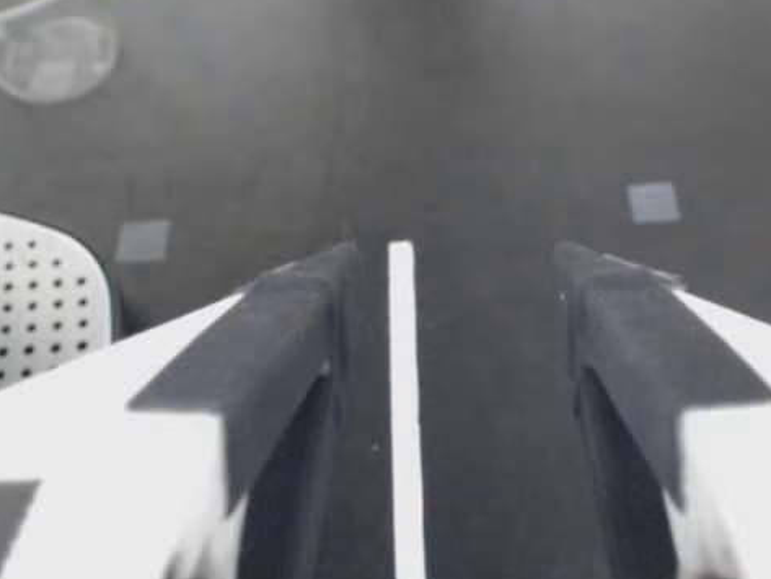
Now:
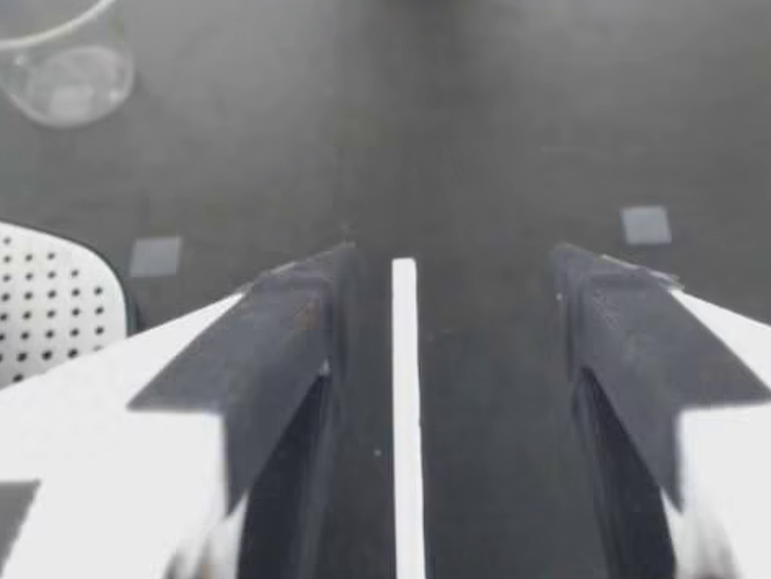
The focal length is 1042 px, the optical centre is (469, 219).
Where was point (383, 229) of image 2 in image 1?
[380, 211]
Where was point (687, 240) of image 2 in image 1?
[693, 220]
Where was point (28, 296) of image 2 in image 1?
[8, 287]
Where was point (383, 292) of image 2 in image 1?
[380, 280]
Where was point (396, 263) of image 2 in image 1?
[392, 246]
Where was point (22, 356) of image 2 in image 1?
[2, 350]
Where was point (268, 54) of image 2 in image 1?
[257, 24]
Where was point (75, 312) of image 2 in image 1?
[58, 304]
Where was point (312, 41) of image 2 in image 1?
[303, 10]
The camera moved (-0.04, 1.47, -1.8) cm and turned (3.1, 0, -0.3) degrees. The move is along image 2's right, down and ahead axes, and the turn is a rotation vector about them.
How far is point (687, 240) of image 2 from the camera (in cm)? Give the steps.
In image 1: (693, 220)
Lens distortion: small
With the camera's turn undone = (693, 220) rotated by (-3.1, 0, 0.3) degrees = (693, 278)
Shift in y = 278 - 240 = 38 px
Pixels from centre = 278 - 219 = 59 px
Depth = (focal length * move down - pixels from centre * move ahead) / shift = (1042 * 1.47 - 59 * (-1.8)) / 38 = (1531.74 - (-106.2)) / 38 = 1637.94 / 38 = 43.1 cm
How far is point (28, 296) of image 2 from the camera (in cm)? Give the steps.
In image 1: (8, 287)
Lens distortion: small
With the camera's turn undone = (8, 287) rotated by (-3.1, 0, 0.3) degrees = (5, 341)
Shift in y = 341 - 296 = 45 px
Pixels from centre = 341 - 219 = 122 px
Depth = (focal length * move down - pixels from centre * move ahead) / shift = (1042 * 1.47 - 122 * (-1.8)) / 45 = (1531.74 - (-219.6)) / 45 = 1751.34 / 45 = 38.9 cm
